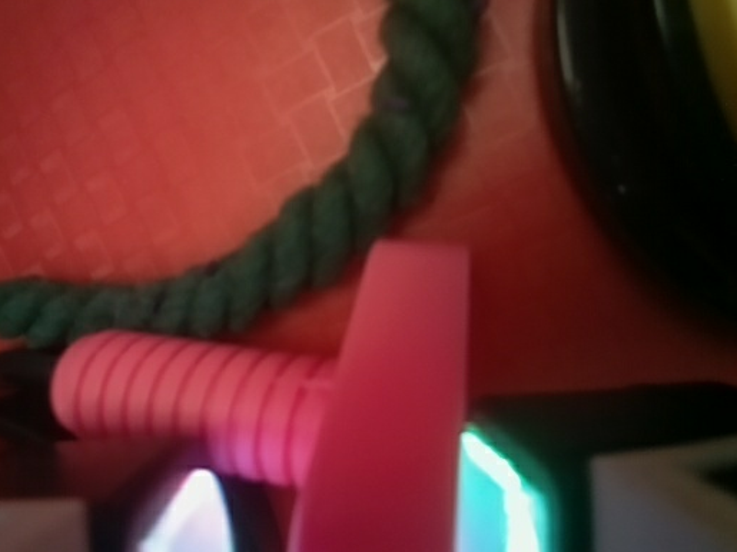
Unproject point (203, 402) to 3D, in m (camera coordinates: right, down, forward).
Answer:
(-0.024, 0.018, 0.065)

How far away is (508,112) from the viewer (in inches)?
2.76

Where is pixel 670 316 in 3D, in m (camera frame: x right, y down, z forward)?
(0.045, 0.006, 0.071)

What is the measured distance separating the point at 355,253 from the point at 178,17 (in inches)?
1.95

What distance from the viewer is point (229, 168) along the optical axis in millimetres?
79

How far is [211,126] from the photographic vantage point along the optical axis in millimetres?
78

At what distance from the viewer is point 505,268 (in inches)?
2.89

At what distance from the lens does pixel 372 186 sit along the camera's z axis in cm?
6.4

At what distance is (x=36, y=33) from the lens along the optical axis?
0.264 ft

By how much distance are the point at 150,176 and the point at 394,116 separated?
0.151 ft

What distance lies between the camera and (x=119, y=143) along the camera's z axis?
0.081 metres

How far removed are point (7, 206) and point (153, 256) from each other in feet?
0.114

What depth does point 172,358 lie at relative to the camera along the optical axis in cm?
7.0

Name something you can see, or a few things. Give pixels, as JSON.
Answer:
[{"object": "dark green cord", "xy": [331, 235]}]

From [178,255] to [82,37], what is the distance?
4.3cm
